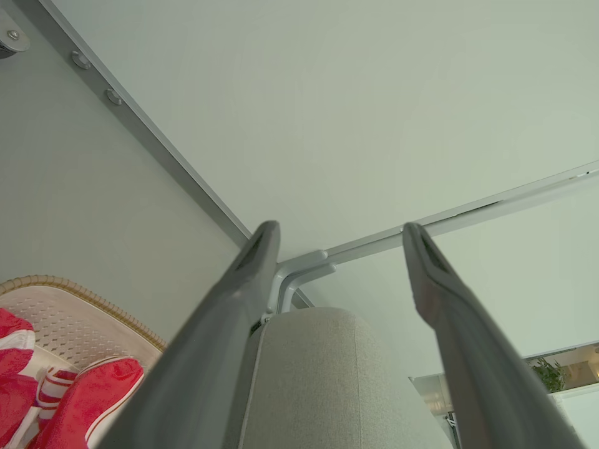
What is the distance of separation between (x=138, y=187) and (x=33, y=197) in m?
0.200

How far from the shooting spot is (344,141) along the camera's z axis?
0.659 meters

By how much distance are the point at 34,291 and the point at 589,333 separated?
1694 millimetres

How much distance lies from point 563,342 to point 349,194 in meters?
1.202

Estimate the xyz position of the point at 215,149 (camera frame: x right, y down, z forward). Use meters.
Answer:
(-0.184, -0.168, 0.700)

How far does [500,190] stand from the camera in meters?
0.709

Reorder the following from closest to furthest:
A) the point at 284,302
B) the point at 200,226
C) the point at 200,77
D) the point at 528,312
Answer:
the point at 200,77, the point at 200,226, the point at 284,302, the point at 528,312

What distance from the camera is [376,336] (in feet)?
2.354

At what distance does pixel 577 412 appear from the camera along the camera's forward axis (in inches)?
109.13

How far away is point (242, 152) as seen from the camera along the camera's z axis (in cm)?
69.9

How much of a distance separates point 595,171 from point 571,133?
0.493ft

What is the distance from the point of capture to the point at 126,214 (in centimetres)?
64.0

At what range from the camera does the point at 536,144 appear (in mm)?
620

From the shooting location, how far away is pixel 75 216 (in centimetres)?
54.9

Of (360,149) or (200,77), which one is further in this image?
(360,149)

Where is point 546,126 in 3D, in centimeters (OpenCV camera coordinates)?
(52.6, -20.9, 58.8)

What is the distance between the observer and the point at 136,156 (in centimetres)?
70.5

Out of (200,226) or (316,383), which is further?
(200,226)

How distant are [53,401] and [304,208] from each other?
571mm

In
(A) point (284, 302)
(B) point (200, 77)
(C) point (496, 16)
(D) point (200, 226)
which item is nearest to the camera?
(C) point (496, 16)

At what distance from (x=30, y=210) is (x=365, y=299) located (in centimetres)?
89.0

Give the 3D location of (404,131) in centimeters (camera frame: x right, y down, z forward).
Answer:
(22.4, -19.8, 63.0)

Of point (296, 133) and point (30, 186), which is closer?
point (30, 186)
